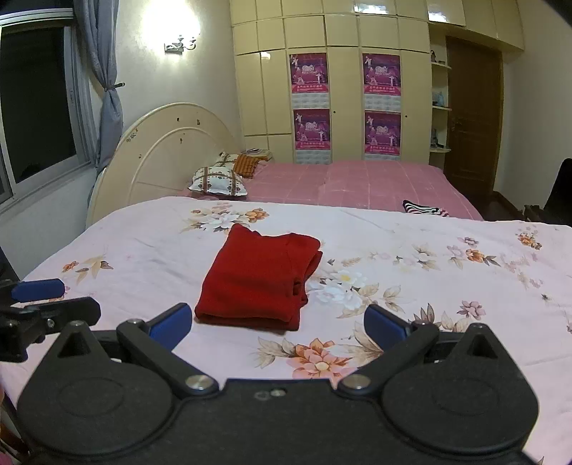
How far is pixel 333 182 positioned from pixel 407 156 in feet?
4.660

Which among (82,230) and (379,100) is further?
(379,100)

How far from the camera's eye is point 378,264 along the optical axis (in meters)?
0.524

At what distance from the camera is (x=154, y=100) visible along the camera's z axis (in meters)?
1.461

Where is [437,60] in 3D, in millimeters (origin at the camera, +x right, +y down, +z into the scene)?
(1757, -2067, 2072)

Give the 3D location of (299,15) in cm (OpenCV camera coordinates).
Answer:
(20.0, -230.0, 193.6)

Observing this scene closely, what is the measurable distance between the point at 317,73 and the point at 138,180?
199.0cm

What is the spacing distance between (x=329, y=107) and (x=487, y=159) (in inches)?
86.49

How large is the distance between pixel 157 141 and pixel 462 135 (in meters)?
3.237

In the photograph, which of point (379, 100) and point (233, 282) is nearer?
point (233, 282)

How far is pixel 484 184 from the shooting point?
271.4 centimetres

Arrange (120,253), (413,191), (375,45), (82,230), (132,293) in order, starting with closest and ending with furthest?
(132,293) → (120,253) → (82,230) → (413,191) → (375,45)

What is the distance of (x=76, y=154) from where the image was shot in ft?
3.465

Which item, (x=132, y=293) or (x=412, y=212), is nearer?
(x=132, y=293)

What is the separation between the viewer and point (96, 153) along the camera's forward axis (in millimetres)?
1118

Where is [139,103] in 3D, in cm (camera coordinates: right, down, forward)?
(-88.0, -88.8, 134.4)

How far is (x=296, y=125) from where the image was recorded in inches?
102.51

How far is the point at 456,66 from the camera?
2.082m

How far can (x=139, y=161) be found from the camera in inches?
54.36

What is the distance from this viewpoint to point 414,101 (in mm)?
2153

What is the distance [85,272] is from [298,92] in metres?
2.564

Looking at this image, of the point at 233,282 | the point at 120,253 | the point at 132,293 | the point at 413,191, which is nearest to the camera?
the point at 233,282

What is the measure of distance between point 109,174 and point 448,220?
1.505m
